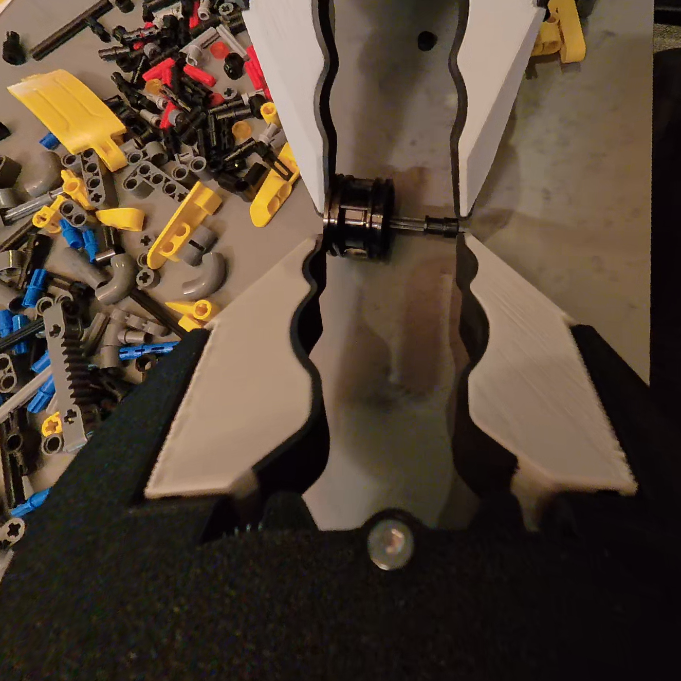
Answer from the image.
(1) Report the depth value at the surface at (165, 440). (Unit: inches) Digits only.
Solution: 3
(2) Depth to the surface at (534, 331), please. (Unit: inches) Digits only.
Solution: 3
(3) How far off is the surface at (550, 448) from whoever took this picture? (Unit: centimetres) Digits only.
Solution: 7
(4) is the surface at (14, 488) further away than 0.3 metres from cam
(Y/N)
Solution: N.
